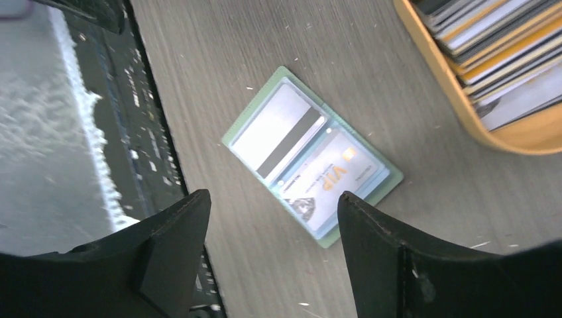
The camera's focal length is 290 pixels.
Prompt: How far are the tips of the gripper jaws from the light blue card at (x=335, y=173), in inches? Number only.
Response: 5.1

Prompt: Give the depth of the grey-white striped card at (x=278, y=132) relative to the camera. Report lengths in inches. Number only.
Response: 11.1

Prompt: Give the lateral move that would center the gripper on the grey-white striped card at (x=278, y=132). Report lengths in inches. Number only. Use signs: + is right.
Response: 0.2

